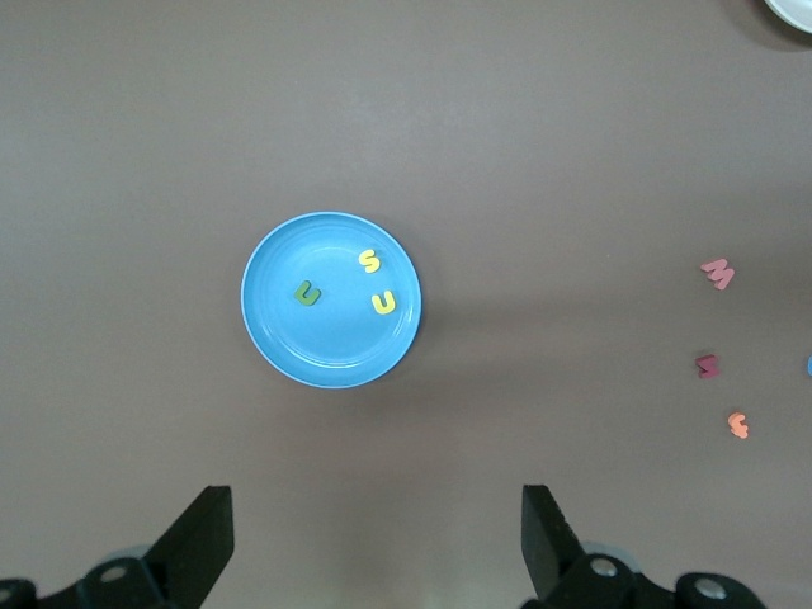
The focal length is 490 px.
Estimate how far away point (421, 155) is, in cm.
52.8
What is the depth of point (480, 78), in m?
0.51
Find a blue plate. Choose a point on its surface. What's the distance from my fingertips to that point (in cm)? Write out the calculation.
Where the fingertips would meet: pixel (379, 495), depth ≈ 16.4 cm
Blue plate: pixel (331, 305), depth ≈ 55.7 cm
Forward = object depth − fingertip depth = 55.7 − 16.4 = 39.3 cm
Right of the fingertips ≈ -7.8 cm
Down from the fingertips ≈ -6.8 cm
Straight-line distance = √(forward² + right² + down²) = √(39.3² + (-7.8)² + (-6.8)²) = 40.6 cm
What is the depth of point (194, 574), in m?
0.12
